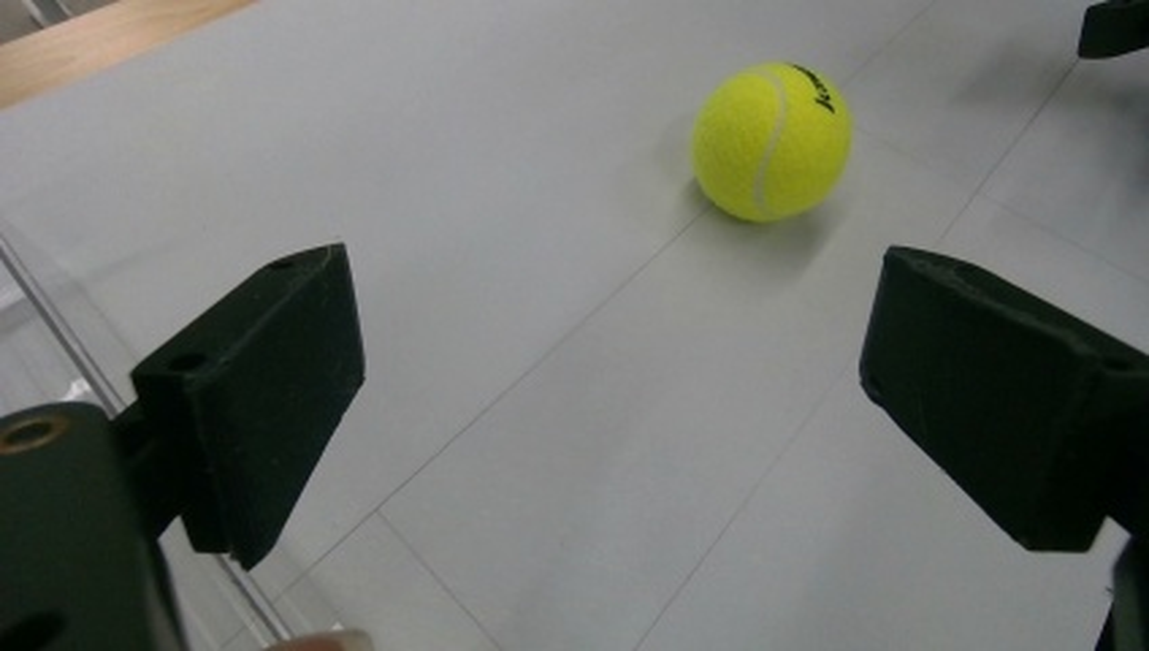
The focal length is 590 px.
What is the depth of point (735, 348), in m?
0.241
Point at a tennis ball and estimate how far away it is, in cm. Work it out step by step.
Pixel: (770, 126)
Opposite edges: (770, 63), (770, 221)
Span in pixels = 221 − 63 = 158 px
Real span ≈ 6.3 cm
Depth = focal length × real span / span in pixels = 590 × 6.3 / 158 = 23.5 cm
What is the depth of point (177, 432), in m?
0.064
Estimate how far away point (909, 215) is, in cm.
28.7
